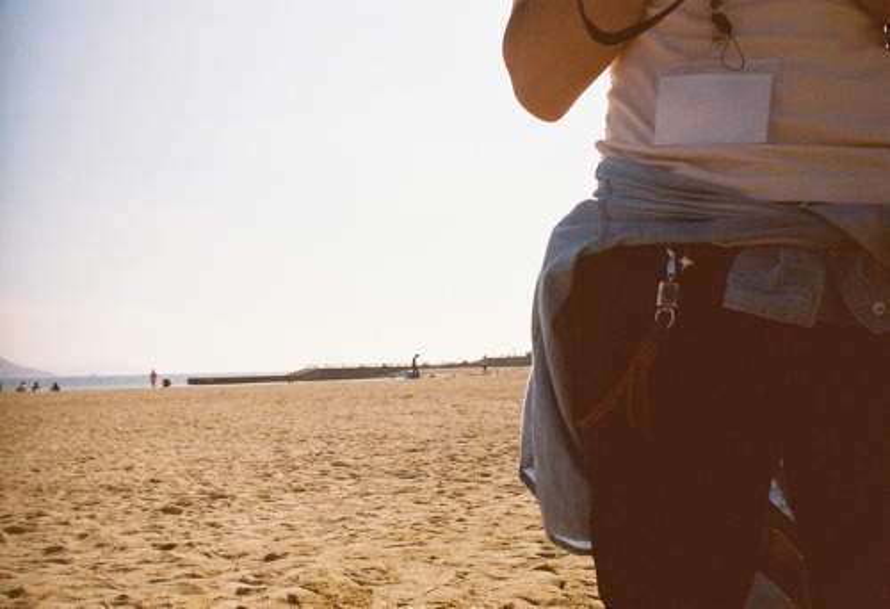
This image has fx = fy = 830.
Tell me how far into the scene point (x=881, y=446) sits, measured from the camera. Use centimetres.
I'd estimate 79.0 cm.

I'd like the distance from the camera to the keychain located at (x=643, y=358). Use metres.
Depth: 0.785 m.

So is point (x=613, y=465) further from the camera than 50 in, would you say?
no

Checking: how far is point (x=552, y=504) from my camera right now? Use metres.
The depth is 0.896 m.

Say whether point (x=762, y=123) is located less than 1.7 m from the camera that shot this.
yes

